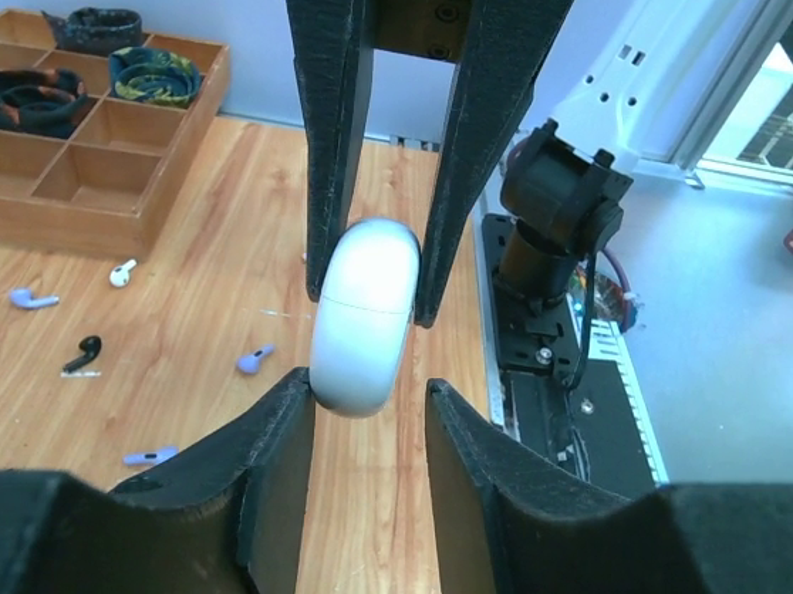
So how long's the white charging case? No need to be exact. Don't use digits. forty-four millimetres
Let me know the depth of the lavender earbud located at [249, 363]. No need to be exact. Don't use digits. four hundred two millimetres
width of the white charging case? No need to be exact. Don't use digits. nineteen millimetres
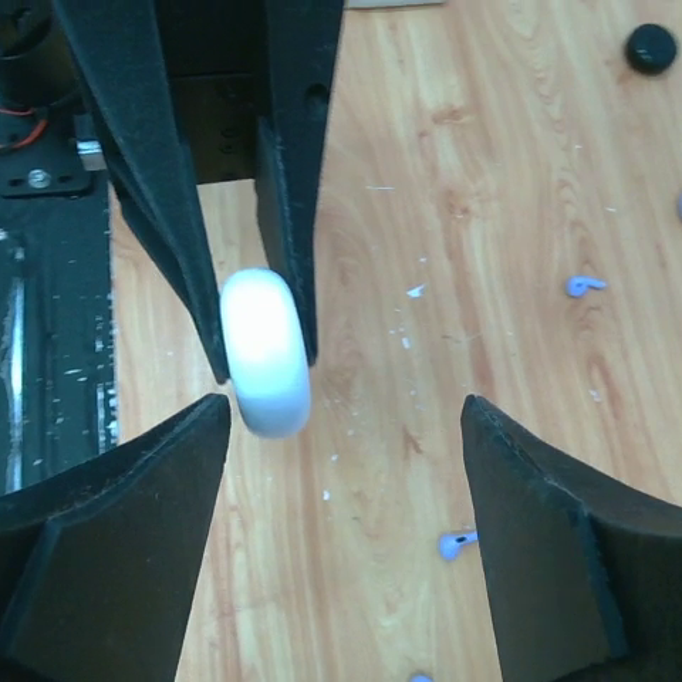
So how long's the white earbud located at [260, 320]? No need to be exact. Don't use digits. forty-seven millimetres
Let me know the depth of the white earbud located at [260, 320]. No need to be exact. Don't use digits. one hundred forty-four millimetres
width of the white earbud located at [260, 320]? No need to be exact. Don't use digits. twenty millimetres
